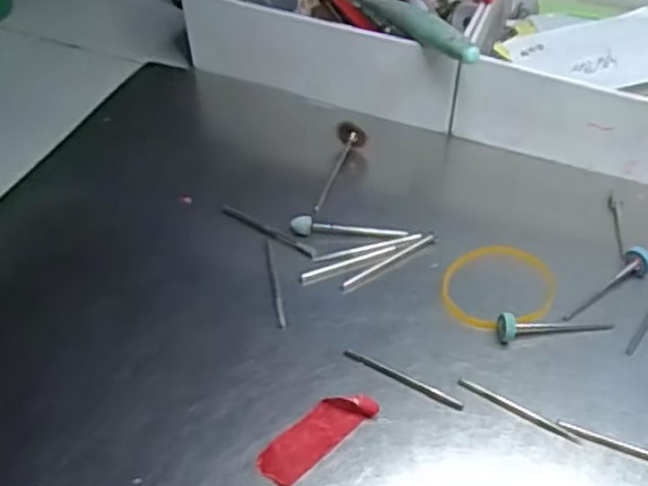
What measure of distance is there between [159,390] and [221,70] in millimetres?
189

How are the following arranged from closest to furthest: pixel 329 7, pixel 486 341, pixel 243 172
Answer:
pixel 486 341
pixel 243 172
pixel 329 7

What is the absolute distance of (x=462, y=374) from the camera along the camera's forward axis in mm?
222

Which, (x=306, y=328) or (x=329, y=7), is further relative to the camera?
(x=329, y=7)

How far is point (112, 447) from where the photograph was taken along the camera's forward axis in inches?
8.11

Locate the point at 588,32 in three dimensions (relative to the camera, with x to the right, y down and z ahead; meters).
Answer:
(0.128, -0.101, 0.332)

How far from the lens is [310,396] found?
218 millimetres

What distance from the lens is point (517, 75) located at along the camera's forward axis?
0.958 feet

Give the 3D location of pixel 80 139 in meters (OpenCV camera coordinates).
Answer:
(-0.102, -0.043, 0.321)

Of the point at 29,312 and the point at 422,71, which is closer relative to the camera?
the point at 29,312

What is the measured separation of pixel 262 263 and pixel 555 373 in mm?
112

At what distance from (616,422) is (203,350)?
13.6cm

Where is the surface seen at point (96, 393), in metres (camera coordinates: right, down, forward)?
(-0.068, 0.047, 0.219)

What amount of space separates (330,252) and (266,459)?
0.089m

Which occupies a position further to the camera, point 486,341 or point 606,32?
point 606,32

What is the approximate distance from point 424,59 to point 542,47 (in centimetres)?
6.7

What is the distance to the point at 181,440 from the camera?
207 mm

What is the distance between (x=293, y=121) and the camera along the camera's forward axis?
0.336 m

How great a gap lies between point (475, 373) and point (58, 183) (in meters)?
0.185

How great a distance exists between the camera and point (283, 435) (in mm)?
208

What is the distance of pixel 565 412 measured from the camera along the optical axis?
0.210 metres

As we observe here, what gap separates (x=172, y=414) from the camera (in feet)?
0.699

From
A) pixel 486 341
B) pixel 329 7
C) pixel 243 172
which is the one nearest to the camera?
pixel 486 341
